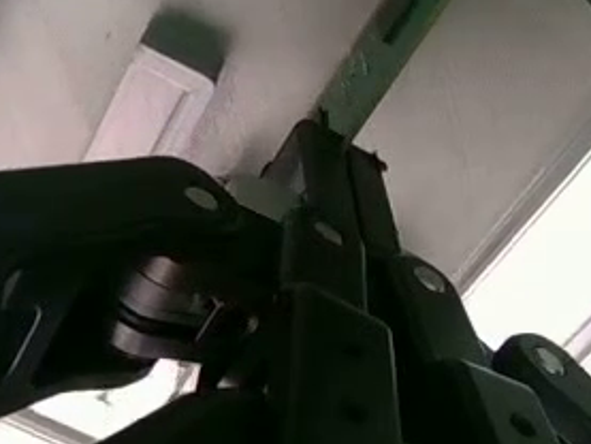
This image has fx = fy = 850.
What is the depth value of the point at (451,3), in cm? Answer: It's roughly 17.1 centimeters from the lens.
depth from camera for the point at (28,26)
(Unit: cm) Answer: About 17.5 centimeters from the camera.
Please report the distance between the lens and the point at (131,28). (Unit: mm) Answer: Its depth is about 175 millimeters.
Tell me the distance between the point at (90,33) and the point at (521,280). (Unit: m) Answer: My estimate is 0.120 meters.
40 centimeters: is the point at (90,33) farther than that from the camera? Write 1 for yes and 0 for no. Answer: 0
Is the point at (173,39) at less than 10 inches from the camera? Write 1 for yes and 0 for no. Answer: 1
